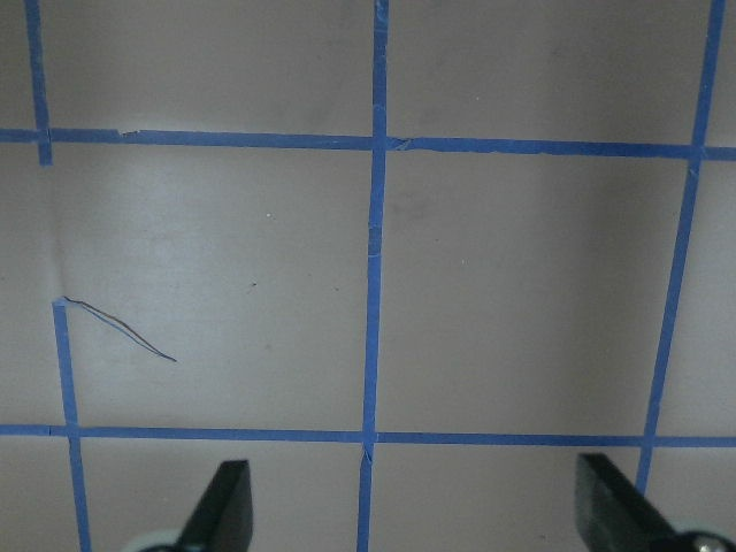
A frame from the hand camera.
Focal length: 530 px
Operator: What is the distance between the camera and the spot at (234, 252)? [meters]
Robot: Approximately 0.41m
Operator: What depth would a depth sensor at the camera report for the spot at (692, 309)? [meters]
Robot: Approximately 0.43m
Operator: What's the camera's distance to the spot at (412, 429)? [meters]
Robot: Approximately 0.45m
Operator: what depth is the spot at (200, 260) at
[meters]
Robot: Approximately 0.41m
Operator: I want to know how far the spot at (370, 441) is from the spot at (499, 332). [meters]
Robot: Approximately 0.14m
